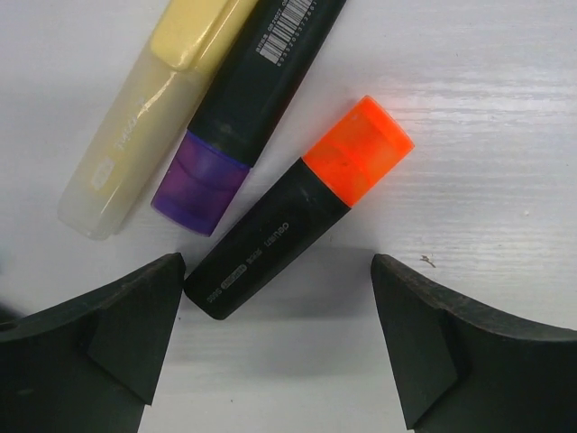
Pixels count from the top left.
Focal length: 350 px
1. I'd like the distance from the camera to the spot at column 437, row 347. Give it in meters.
roughly 0.085m
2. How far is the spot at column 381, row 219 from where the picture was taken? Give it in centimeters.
roughly 14.1cm
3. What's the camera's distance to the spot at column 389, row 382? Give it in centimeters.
roughly 16.2cm
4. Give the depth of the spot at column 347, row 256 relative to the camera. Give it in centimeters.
roughly 14.5cm
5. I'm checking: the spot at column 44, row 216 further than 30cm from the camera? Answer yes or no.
no
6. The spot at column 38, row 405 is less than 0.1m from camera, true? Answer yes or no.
yes
